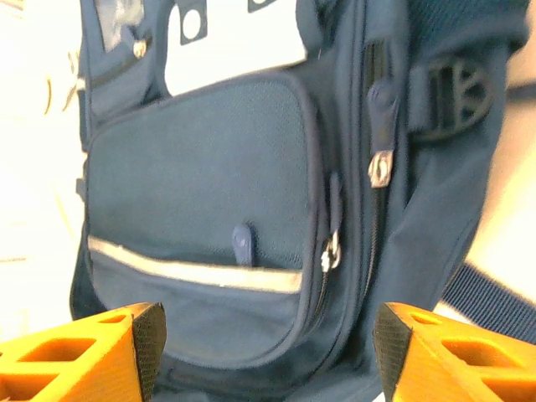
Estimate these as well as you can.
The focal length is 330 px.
* **Own-frame vertical end effector shift toward the metal zipper slider located at 382,100:** up
* **lateral correction for the metal zipper slider located at 382,100:** right
* **the bag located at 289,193 sideways correction:** right by 0.9 cm
* **forward reach from the jaw tips to the metal zipper slider located at 382,100:** 7.6 cm
* **vertical end effector jog to the bag in wrist frame:** up by 0.5 cm
* **the bag range from camera:** 15.5 cm
